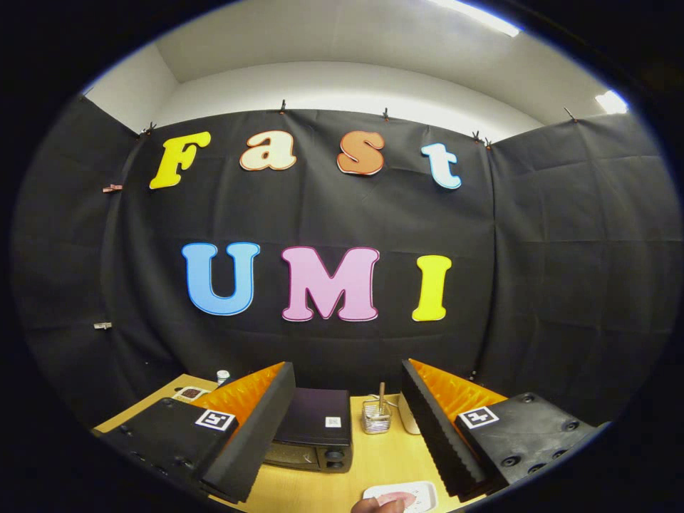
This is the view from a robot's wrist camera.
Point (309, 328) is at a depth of 0.812 m.
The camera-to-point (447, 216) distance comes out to 0.930 m.
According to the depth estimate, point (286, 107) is 0.880 m from the camera.
